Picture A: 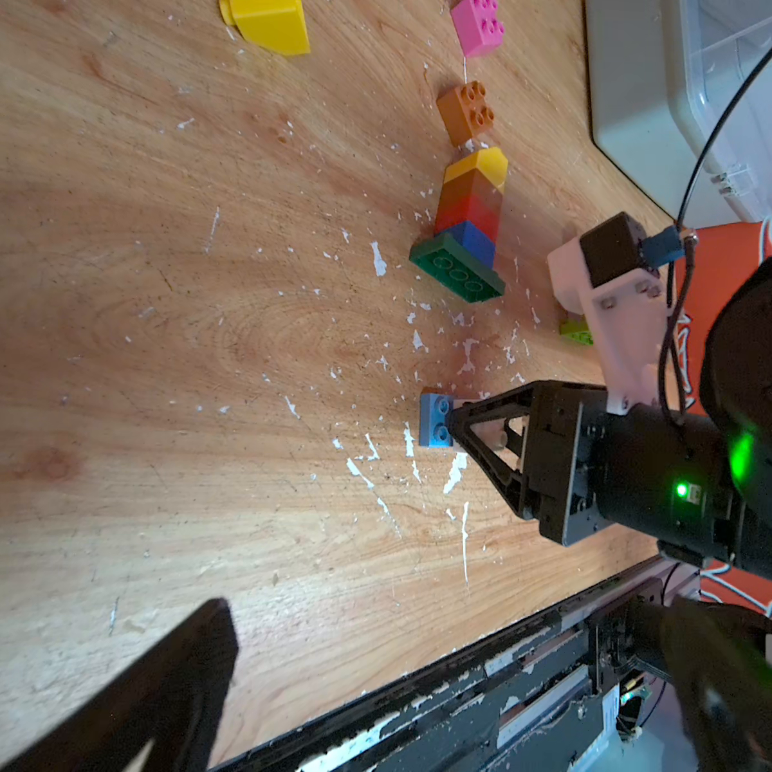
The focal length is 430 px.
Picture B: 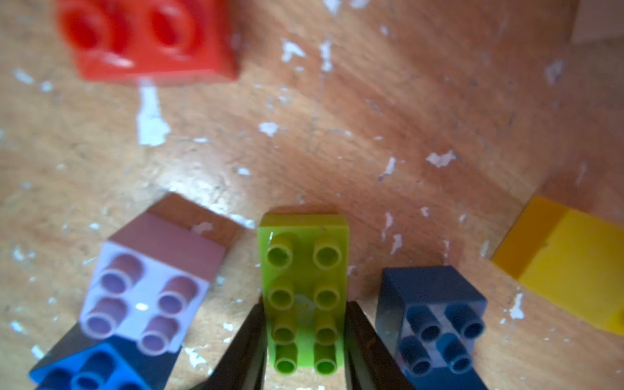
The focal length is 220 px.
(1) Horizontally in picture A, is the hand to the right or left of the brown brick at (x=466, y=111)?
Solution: left
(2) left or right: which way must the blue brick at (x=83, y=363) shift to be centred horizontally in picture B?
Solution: right
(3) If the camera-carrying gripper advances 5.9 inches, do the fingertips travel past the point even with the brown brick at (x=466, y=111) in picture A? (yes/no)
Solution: no
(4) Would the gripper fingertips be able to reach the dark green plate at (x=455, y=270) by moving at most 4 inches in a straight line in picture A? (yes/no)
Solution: no
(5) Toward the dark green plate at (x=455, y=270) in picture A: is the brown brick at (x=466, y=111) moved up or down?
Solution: down
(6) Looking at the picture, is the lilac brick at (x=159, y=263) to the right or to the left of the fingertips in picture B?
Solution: left
